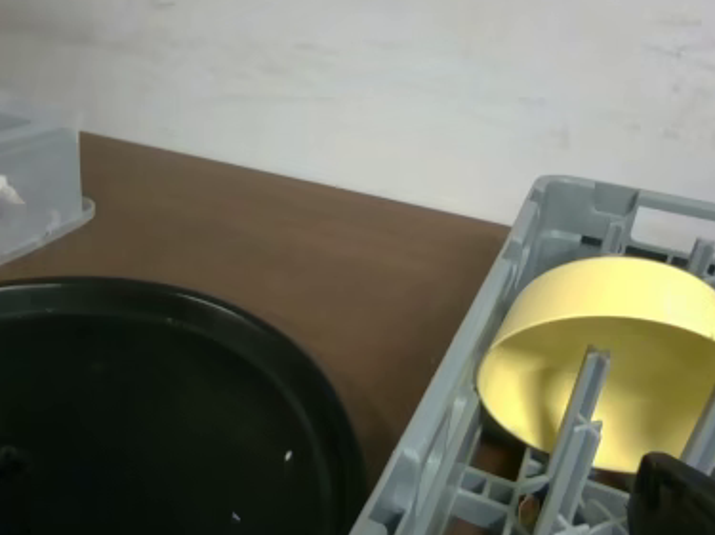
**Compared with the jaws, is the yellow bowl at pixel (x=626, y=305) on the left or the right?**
It's right for the yellow bowl at pixel (x=626, y=305).

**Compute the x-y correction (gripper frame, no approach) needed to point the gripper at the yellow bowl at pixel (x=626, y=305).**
It's 11.4cm to the right and 4.6cm down.

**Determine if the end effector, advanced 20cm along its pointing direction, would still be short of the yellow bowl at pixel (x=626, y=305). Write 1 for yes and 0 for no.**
0

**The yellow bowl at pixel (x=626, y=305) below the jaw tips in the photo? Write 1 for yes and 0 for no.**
0.

